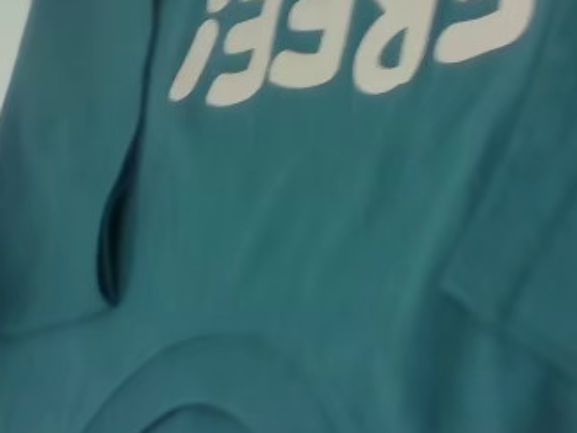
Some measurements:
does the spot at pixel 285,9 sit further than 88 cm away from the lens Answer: No.
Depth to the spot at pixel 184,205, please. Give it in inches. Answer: Somewhere near 15.6 in.
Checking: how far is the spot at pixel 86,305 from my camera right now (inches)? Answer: Its depth is about 16.7 in.
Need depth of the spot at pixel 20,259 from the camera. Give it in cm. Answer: The spot at pixel 20,259 sits about 47.7 cm away.
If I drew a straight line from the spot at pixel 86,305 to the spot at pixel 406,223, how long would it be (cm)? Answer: Just about 16.8 cm.
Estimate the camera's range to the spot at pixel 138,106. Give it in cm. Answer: About 44.6 cm from the camera.
